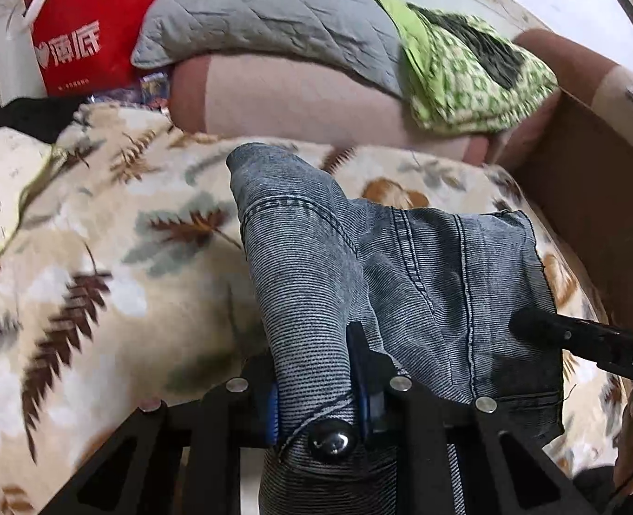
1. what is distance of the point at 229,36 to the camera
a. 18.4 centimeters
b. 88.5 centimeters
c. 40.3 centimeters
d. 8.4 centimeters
c. 40.3 centimeters
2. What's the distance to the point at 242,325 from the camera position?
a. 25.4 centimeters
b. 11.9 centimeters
a. 25.4 centimeters
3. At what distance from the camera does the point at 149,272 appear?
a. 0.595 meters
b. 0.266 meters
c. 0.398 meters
b. 0.266 meters
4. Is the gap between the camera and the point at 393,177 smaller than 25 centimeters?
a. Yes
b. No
b. No
